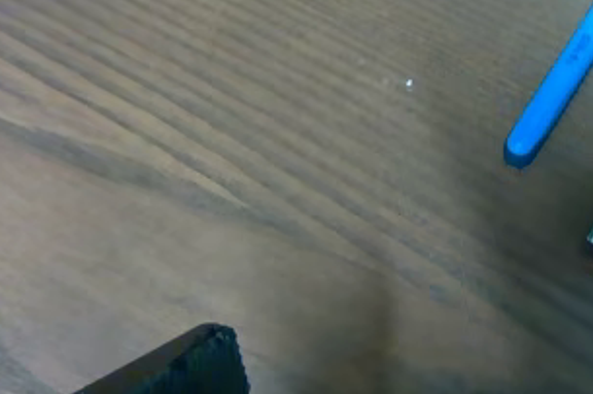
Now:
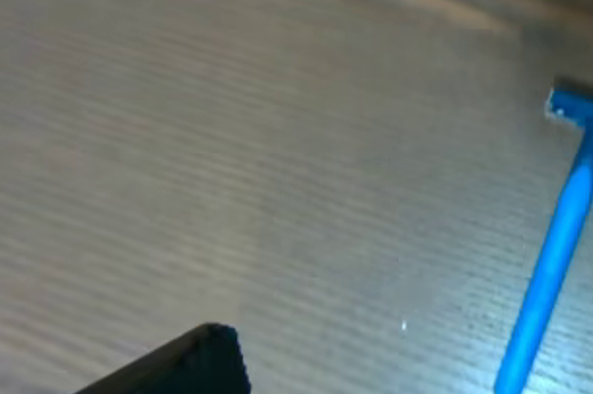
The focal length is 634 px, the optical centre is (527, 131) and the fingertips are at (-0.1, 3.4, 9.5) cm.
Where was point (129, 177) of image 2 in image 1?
out of view
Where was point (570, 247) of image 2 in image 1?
out of view
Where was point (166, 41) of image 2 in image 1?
out of view
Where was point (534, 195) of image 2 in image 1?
[565, 6]
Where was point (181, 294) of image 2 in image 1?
[150, 5]
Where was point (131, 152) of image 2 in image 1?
out of view
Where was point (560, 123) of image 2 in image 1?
out of view
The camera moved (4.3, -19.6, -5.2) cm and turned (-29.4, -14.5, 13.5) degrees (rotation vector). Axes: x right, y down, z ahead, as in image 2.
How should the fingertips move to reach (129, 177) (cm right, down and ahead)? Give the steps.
In image 1: out of view, so can't triangulate
Depth ≈ 26.1 cm
Right of the camera ≈ -16.6 cm
Down from the camera ≈ 1.9 cm
From the fingertips = (right, down, depth) − fingertips = (-16.6, 1.9, 26.1) − (-0.1, 3.4, 9.5) = (-16.5, -1.5, 16.6) cm
Between the fingers? no
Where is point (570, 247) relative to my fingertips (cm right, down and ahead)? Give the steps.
In image 1: out of view, so can't triangulate
Depth ≈ 22.8 cm
Right of the camera = (x − centre x) × depth ÷ focal length = (570 − 527) × 22.8 ÷ 634 = 1.5 cm
Down from the camera = (y − centre y) × depth ÷ focal length = (247 − 131) × 22.8 ÷ 634 = 4.2 cm
From the fingertips = (right, down, depth) − fingertips = (1.5, 4.2, 22.8) − (-0.1, 3.4, 9.5) = (1.6, 0.8, 13.3) cm
Between the fingers? no
